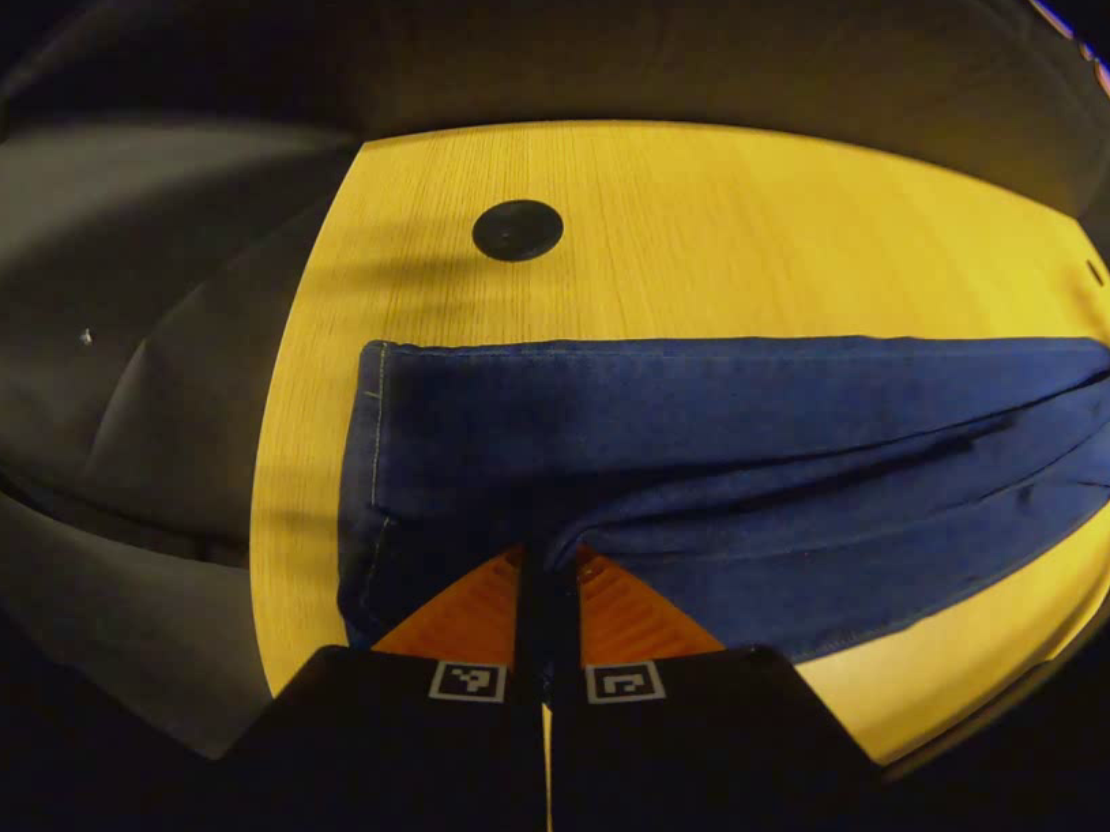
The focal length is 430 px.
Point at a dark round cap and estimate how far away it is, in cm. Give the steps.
Pixel: (518, 229)
Edges: (471, 230), (563, 230)
Apparent span = 563 - 471 = 92 px
Actual span: about 5.2 cm
Depth = focal length * actual span / apparent span = 430 * 5.2 / 92 = 24.3 cm
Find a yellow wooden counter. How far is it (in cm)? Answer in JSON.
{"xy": [772, 224], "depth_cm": 23.4}
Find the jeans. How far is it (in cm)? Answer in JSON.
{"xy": [718, 455], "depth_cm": 17.6}
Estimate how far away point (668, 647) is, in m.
0.077
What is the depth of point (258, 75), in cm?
17.0
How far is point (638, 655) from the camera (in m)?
0.075
